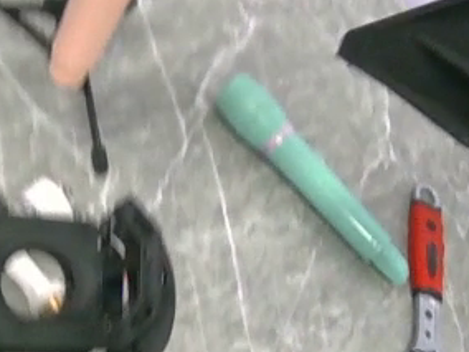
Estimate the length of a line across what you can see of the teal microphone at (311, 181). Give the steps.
Physical size ≈ 23.6 cm
Endpoints: (225, 83), (400, 283)
Size in the image = √((400 - 225)² + (283 - 83)²) = 266 px
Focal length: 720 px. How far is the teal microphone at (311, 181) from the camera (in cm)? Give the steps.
Distance = focal length × physical size / size in the image = 720 × 23.6 / 266 = 63.9 cm
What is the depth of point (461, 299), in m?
0.688
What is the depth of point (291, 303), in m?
0.597
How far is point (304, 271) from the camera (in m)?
0.617
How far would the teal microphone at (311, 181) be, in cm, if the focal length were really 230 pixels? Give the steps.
Distance = focal length × physical size / size in the image = 230 × 23.6 / 266 = 20.4 cm
